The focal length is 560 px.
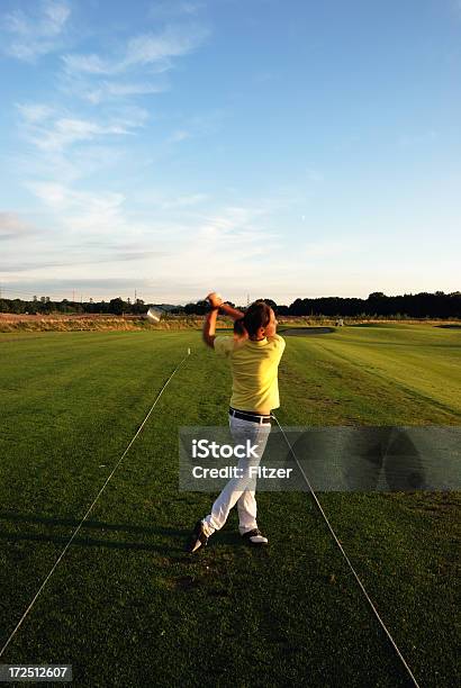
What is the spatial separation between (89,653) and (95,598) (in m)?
0.78

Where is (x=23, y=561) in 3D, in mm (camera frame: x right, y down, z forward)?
(-2079, 2181, 5570)

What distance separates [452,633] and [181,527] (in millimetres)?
3138

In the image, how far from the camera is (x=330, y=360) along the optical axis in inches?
1056

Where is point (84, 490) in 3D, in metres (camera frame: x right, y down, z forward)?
(-2.01, 2.02, 7.65)

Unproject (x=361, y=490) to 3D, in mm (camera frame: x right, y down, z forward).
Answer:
(1877, 2103, 7965)

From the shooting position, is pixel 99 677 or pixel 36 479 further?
pixel 36 479

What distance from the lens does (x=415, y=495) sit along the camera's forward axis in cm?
784

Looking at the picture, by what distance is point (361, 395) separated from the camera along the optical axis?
54.7ft

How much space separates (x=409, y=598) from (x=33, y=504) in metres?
4.68

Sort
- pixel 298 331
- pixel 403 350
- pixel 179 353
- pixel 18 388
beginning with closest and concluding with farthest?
pixel 18 388, pixel 179 353, pixel 403 350, pixel 298 331

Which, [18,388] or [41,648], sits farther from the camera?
[18,388]

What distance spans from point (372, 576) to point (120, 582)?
2.38 metres

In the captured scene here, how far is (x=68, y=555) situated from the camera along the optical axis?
5.68 meters

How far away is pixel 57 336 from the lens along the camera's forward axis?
4634 cm

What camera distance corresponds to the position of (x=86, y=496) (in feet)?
24.4

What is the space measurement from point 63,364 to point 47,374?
10.1ft

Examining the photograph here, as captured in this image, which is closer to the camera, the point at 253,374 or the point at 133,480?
the point at 253,374

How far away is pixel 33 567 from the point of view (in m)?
5.44

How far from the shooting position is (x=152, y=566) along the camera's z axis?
5.50 metres

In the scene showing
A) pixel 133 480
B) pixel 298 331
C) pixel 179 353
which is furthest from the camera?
pixel 298 331

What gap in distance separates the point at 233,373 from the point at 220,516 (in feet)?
4.97

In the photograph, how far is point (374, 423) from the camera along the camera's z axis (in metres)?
12.6
